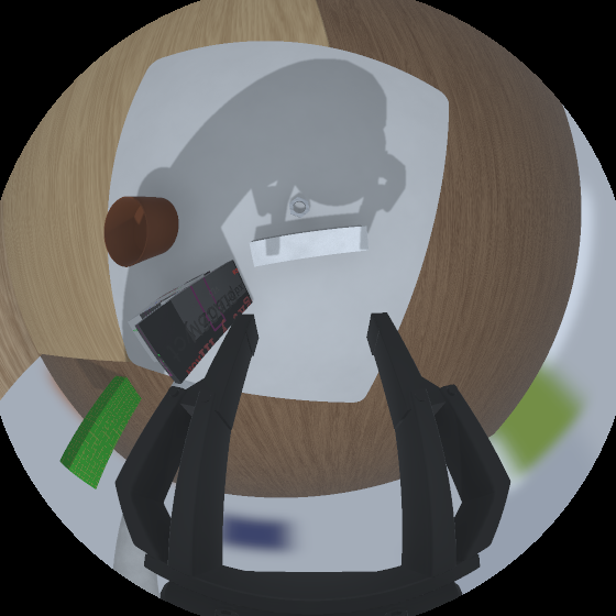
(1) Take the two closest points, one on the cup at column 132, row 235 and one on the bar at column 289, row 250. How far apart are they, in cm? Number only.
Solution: 8.0
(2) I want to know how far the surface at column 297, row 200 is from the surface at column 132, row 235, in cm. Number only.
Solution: 17.5
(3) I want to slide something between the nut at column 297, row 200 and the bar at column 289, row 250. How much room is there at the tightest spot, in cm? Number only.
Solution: 1.2
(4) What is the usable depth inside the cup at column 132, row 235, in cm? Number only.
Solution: 4.2
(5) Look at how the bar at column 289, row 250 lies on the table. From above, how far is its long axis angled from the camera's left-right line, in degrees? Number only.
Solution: 8
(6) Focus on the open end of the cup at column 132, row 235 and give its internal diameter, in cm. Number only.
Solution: 5.8
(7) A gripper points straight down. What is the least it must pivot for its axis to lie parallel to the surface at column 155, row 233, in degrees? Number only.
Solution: 0
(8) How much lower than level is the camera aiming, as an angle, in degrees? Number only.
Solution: 65
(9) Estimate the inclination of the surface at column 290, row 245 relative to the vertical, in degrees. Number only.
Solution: 90
